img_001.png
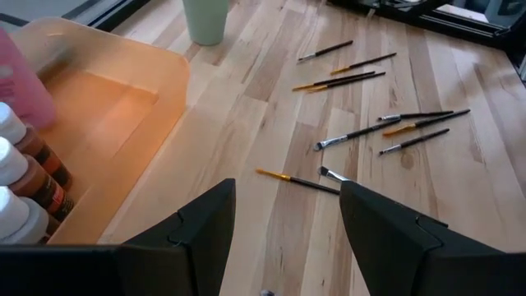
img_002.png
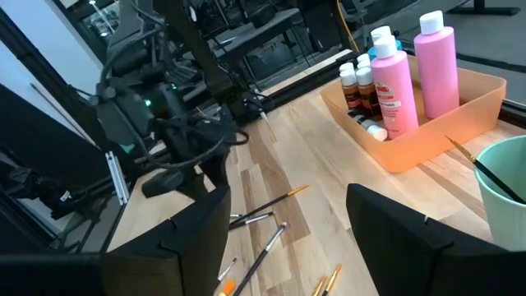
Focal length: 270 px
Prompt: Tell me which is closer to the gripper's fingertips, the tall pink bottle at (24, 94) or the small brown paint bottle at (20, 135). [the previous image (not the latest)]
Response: small brown paint bottle

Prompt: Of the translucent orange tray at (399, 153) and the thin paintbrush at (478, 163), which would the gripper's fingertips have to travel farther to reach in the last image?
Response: translucent orange tray

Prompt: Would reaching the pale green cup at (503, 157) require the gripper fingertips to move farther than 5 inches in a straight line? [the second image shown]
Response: yep

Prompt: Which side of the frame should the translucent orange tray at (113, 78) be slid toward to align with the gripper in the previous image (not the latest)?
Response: right

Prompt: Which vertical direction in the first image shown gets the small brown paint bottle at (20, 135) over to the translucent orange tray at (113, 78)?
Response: up

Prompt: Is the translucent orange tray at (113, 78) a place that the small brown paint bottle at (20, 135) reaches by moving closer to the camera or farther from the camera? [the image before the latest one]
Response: farther

